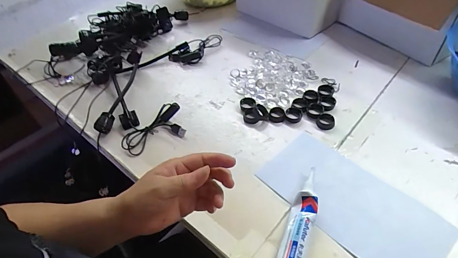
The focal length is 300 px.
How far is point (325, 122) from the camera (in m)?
0.491
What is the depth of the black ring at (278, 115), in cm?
51.7
